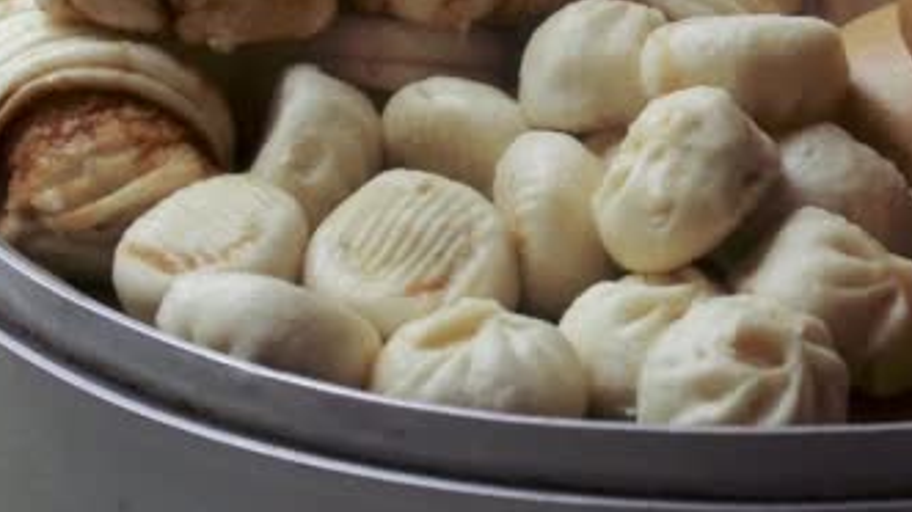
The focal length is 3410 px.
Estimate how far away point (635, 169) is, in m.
0.711
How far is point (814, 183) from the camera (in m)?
0.727
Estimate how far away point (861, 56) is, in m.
0.771
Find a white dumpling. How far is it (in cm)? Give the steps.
Position in the image: (271, 326)
Opposite edges: (163, 298), (376, 353)
Apparent size = sqrt((376 - 163)^2 + (353 - 298)^2) = 220 px
True size ≈ 4.4 cm
Depth = focal length * true size / apparent size = 3410 * 4.4 / 220 = 68.2 cm
